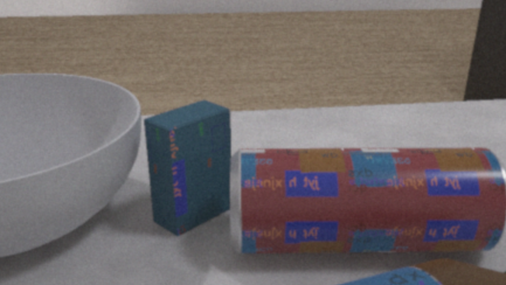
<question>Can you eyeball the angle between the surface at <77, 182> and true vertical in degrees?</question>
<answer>7 degrees</answer>
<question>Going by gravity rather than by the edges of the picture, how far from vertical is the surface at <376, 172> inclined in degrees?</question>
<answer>60 degrees</answer>
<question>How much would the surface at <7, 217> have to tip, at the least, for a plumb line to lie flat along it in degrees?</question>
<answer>13 degrees</answer>
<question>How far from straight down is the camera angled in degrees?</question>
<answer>66 degrees</answer>
